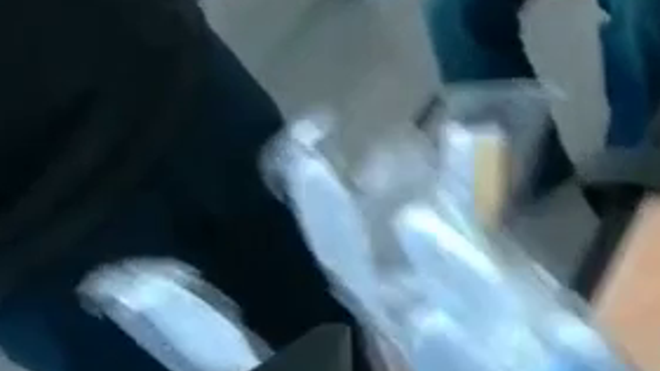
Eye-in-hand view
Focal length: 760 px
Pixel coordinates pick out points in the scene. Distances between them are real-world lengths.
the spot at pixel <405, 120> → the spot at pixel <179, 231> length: 68.3 in.
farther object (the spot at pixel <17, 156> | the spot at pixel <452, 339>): The spot at pixel <17, 156>.
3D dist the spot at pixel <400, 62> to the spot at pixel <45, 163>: 84.6 in.
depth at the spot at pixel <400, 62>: 107.4 in.
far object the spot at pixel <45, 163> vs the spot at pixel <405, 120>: The spot at pixel <405, 120>.
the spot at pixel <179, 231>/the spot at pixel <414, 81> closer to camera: The spot at pixel <179, 231>.
